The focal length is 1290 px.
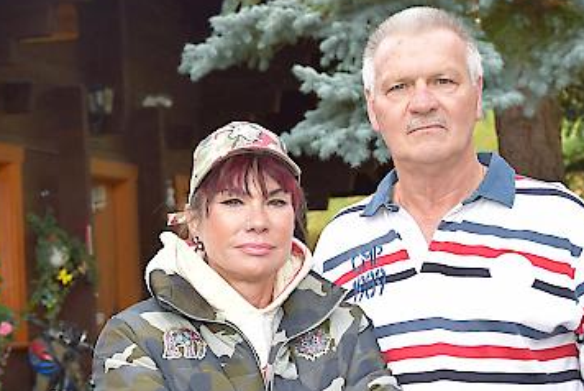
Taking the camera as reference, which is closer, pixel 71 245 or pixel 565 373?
pixel 565 373

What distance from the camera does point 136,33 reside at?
952cm

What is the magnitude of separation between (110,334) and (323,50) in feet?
13.0

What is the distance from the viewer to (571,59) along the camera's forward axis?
5.68 metres

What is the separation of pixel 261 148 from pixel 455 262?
45cm

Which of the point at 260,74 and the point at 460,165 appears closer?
the point at 460,165

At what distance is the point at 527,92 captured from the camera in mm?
6009

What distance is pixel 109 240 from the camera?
9.57 m

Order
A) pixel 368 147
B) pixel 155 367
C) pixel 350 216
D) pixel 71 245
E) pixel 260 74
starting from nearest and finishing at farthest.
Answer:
pixel 155 367
pixel 350 216
pixel 368 147
pixel 71 245
pixel 260 74

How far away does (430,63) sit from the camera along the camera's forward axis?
2496mm

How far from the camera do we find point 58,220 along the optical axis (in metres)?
8.34

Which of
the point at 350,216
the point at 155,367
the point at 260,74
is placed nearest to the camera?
the point at 155,367

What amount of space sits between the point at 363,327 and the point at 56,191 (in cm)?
623

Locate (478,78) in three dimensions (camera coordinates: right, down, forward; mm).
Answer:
(367, -231, 2577)

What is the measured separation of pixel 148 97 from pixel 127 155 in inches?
18.3

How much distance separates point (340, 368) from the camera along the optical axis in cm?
230

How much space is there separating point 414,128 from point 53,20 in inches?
184

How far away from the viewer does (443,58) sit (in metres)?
2.50

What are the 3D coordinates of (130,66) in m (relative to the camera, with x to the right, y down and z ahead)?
(-1.15, -0.92, 9.18)

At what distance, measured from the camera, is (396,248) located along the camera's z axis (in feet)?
8.46

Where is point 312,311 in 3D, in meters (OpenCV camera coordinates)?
(0.04, 0.21, 2.33)

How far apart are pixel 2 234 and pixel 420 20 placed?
5.74 m

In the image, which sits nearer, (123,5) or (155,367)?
(155,367)
